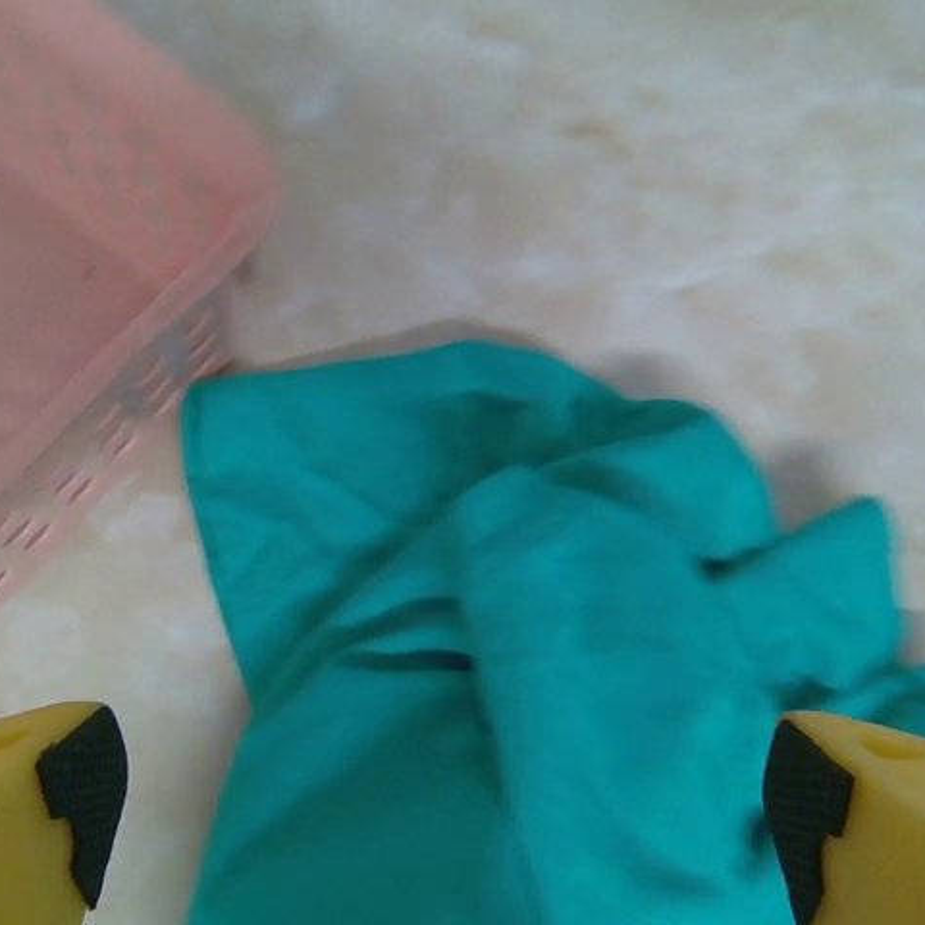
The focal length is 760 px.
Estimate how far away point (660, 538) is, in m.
0.189
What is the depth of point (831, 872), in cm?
8.1
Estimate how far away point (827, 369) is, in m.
0.264
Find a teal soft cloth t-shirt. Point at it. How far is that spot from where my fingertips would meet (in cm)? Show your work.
Where the fingertips would meet: pixel (444, 745), depth ~ 9.4 cm
Teal soft cloth t-shirt: pixel (530, 621), depth ~ 17.5 cm
Forward = object depth - fingertip depth = 17.5 - 9.4 = 8.1 cm
Right of the fingertips ~ 2.0 cm
Down from the fingertips ~ 0.1 cm
Distance = sqrt(forward**2 + right**2 + down**2) = sqrt(8.1**2 + 2.0**2 + 0.1**2) = 8.3 cm
